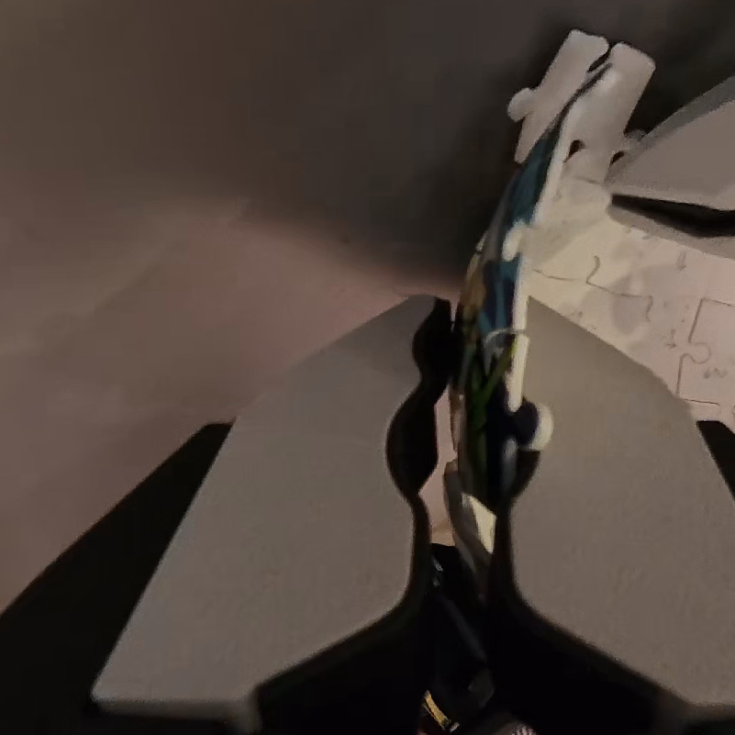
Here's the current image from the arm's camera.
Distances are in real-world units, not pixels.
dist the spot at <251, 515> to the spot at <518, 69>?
About 3 inches.
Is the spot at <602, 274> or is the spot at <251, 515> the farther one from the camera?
The spot at <602, 274>.
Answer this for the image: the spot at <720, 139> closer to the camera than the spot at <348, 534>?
No.
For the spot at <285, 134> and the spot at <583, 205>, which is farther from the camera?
The spot at <583, 205>.
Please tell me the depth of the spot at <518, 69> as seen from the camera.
About 5 inches.
